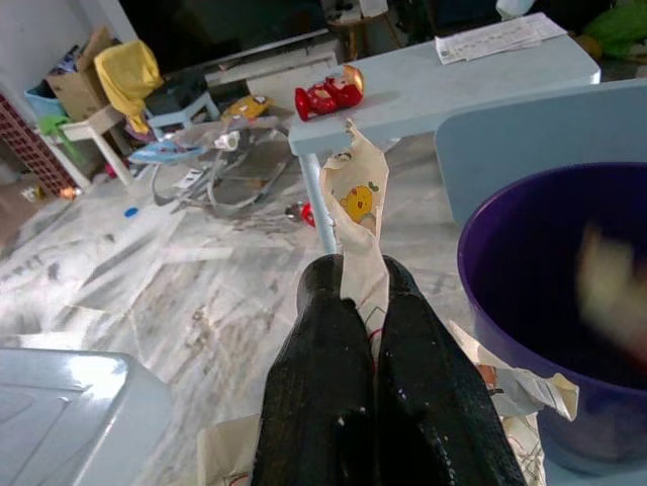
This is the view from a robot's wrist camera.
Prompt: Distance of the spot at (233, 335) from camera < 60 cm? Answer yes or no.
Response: no

